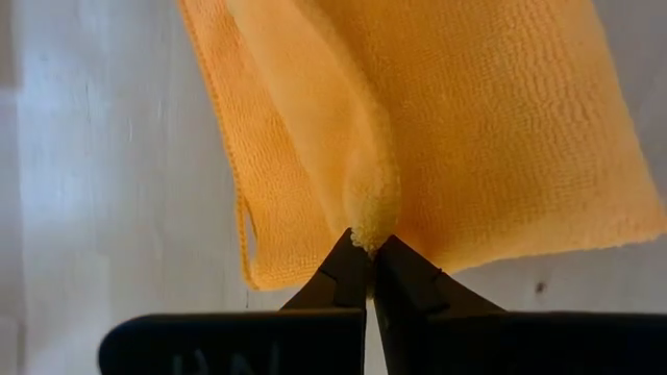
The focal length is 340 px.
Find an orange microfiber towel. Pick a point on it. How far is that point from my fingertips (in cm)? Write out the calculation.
Where the fingertips would meet: at (367, 249), depth: about 11.0 cm
Orange microfiber towel: at (424, 119), depth: about 12.3 cm
Ahead = object depth - fingertip depth = 12.3 - 11.0 = 1.3 cm
Right of the fingertips: about 2.2 cm
Down from the fingertips: about -4.5 cm
Distance = sqrt(ahead^2 + right^2 + down^2) = sqrt(1.3^2 + 2.2^2 + (-4.5)^2) = 5.2 cm
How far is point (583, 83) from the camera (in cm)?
10.5
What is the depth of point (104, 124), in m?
0.197
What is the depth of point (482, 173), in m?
0.117
